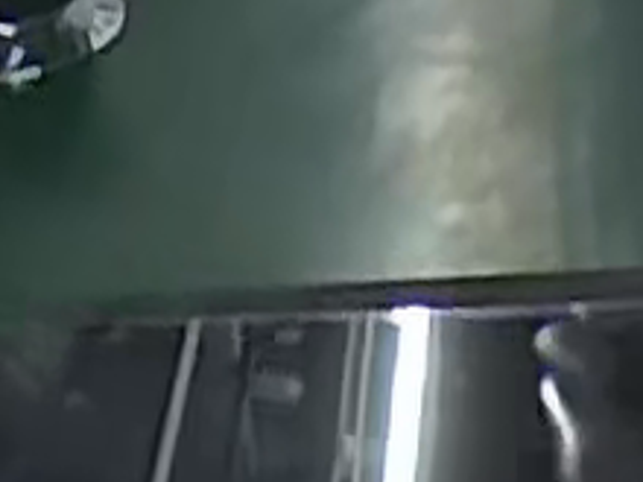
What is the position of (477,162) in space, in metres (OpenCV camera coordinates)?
(0.036, -0.018, 0.443)

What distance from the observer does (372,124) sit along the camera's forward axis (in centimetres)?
46.2

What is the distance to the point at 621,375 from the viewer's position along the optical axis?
1.047ft

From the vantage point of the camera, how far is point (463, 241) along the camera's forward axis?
41.8 centimetres

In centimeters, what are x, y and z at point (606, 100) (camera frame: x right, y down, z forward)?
(7.2, -3.6, 48.6)

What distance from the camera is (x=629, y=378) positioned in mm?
318

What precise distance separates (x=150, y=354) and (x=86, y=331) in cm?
1.4

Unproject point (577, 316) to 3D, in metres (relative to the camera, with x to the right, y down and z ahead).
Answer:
(0.044, 0.013, 0.335)

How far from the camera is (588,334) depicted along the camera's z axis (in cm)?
33.1

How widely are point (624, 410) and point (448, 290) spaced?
0.054 metres

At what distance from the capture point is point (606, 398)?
314 millimetres

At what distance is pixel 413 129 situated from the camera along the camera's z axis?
18.06 inches

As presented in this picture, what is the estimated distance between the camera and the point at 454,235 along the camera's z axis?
1.378 feet

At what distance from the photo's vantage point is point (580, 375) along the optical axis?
1.047 feet

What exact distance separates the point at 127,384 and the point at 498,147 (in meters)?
0.146
